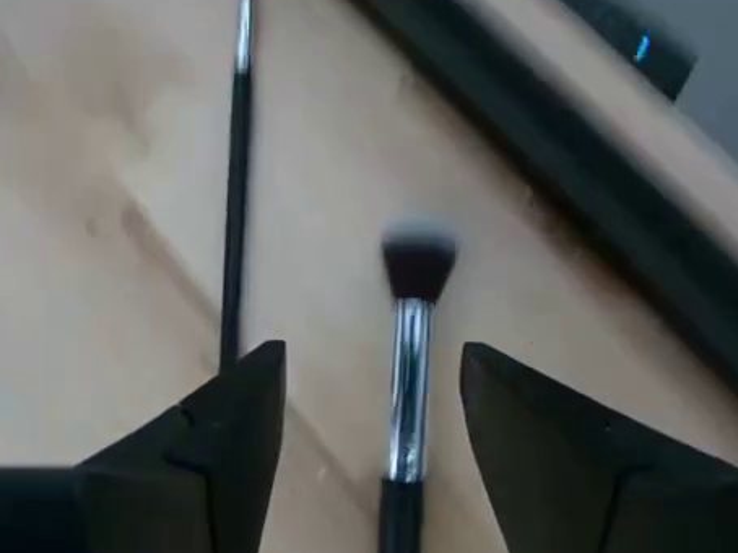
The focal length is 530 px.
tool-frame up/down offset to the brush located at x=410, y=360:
down: 25mm
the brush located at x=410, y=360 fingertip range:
53mm
